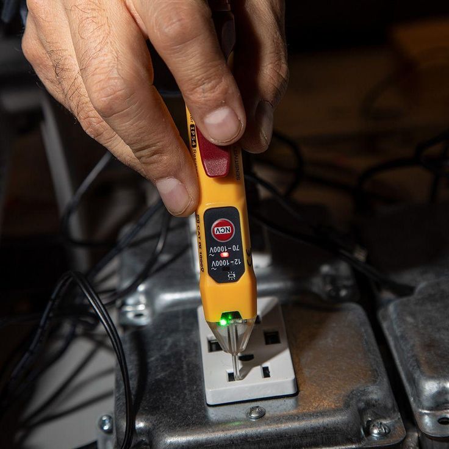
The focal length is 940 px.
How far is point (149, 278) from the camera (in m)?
0.430
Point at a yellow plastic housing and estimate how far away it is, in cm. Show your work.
Pixel: (224, 197)
Edge pixels: (186, 108), (232, 311)
Size in pixels = √((232 − 186)² + (311 − 108)²) = 208 px
Physical size ≈ 7.6 cm
Depth = focal length × physical size ÷ size in pixels = 940 × 7.6 ÷ 208 = 34.3 cm
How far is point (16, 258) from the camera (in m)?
0.510
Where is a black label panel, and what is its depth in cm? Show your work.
Pixel: (224, 244)
Edge pixels: (220, 207), (227, 282)
Size in pixels = √((227 − 220)² + (282 − 207)²) = 75 px
Physical size ≈ 2.7 cm
Depth = focal length × physical size ÷ size in pixels = 940 × 2.7 ÷ 75 = 33.8 cm
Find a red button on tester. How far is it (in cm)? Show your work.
Pixel: (213, 157)
Edge pixels: (196, 127), (225, 176)
Size in pixels = √((225 − 196)² + (176 − 127)²) = 57 px
Physical size ≈ 2.0 cm
Depth = focal length × physical size ÷ size in pixels = 940 × 2.0 ÷ 57 = 33.0 cm
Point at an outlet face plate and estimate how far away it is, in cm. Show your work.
Pixel: (253, 360)
Edge pixels: (205, 395), (285, 332)
Size in pixels = √((285 − 205)² + (395 − 332)²) = 102 px
Physical size ≈ 4.0 cm
Depth = focal length × physical size ÷ size in pixels = 940 × 4.0 ÷ 102 = 36.9 cm
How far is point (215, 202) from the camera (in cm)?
33.7
